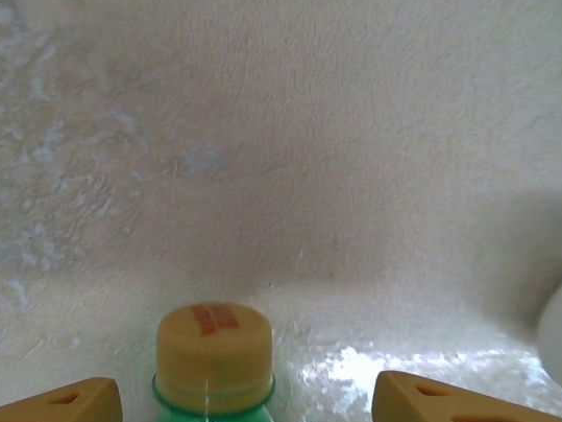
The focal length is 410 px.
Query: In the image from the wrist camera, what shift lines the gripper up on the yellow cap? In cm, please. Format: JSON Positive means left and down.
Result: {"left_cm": 0.7, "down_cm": -0.9}
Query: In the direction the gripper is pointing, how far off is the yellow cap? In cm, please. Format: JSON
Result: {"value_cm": 0.5}
